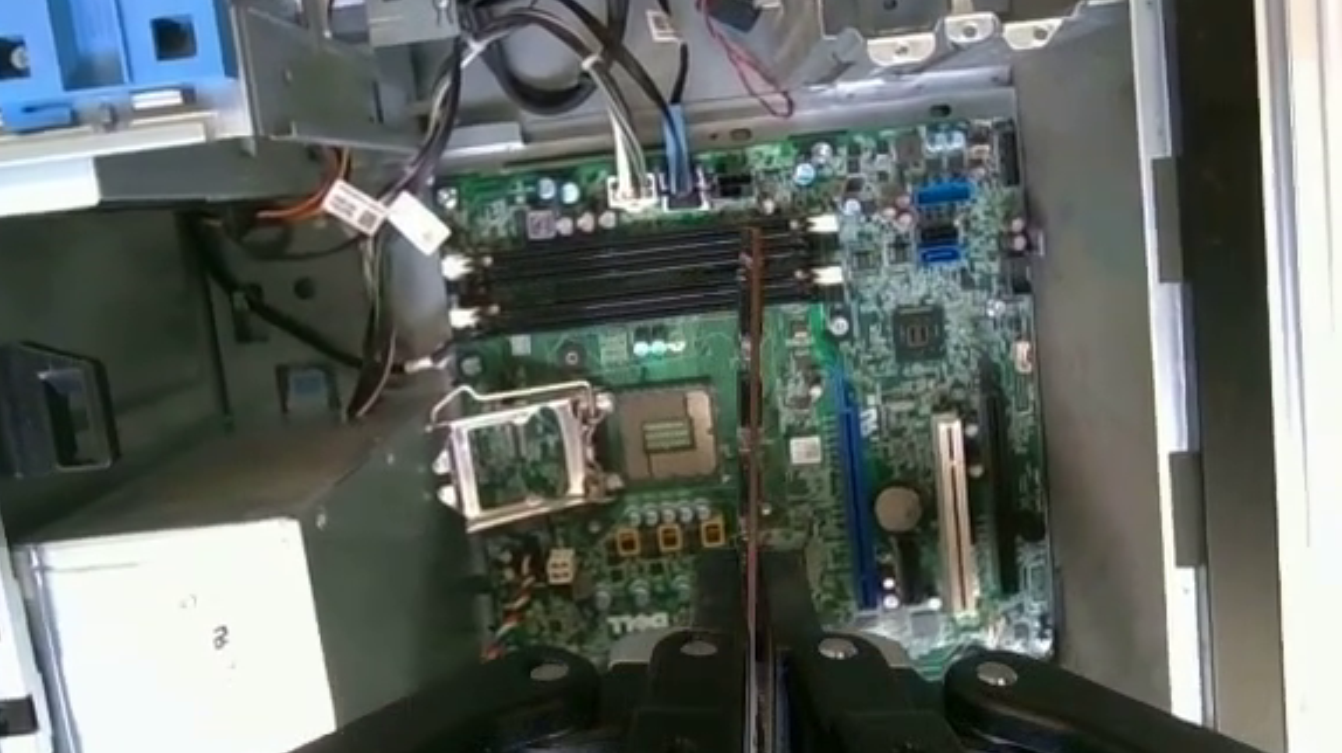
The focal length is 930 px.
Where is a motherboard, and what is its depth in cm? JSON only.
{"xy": [896, 461], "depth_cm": 39.6}
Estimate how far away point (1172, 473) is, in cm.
24.0
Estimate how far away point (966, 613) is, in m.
0.400
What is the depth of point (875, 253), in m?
0.384
